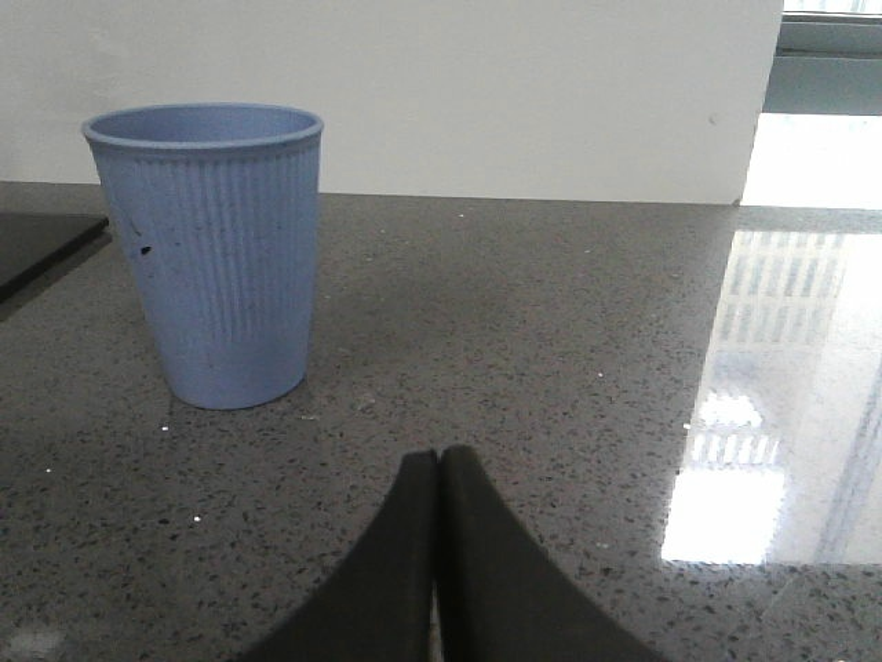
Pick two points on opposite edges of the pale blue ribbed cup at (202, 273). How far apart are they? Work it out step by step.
Actual size: about 12.5 cm
Endpoints: (202, 104), (202, 406)
Size in pixels = 406 - 104 = 302 px
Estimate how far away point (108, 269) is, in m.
0.402
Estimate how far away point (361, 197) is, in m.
0.546
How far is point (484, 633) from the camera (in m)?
0.065
